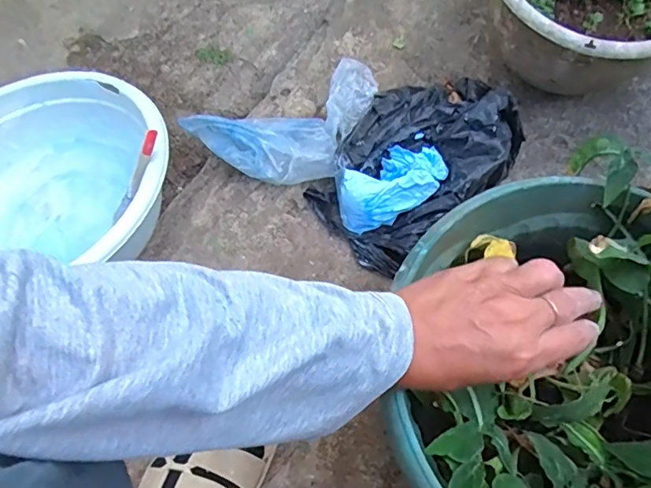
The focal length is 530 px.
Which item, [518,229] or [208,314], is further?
[518,229]

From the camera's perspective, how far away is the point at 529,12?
53.9 centimetres

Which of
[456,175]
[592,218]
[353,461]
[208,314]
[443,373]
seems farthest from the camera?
[456,175]

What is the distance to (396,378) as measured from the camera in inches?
11.90

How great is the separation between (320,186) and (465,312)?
0.35 m

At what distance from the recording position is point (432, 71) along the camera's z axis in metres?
0.71

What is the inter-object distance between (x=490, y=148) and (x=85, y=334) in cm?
48.3

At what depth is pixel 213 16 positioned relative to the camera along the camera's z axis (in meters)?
0.80

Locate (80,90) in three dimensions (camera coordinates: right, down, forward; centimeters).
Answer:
(-28.9, -18.0, 62.3)

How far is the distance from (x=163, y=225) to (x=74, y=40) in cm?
36.0

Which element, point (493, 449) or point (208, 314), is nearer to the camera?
point (208, 314)

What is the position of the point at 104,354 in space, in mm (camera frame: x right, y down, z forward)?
(-89, 44, 212)

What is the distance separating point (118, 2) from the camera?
2.596 ft

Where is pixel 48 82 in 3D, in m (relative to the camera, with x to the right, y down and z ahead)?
(-0.332, -0.194, 0.633)

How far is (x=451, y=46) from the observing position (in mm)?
727

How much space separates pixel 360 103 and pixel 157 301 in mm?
491

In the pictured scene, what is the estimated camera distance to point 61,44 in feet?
2.51

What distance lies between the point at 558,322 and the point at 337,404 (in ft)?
0.47

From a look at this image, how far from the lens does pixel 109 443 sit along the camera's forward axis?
0.22 meters

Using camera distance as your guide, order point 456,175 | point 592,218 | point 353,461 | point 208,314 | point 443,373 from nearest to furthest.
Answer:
point 208,314 → point 443,373 → point 592,218 → point 353,461 → point 456,175

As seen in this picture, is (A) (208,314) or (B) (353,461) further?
(B) (353,461)

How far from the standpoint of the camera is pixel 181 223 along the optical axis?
622mm

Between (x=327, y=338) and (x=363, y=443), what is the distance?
0.30 meters
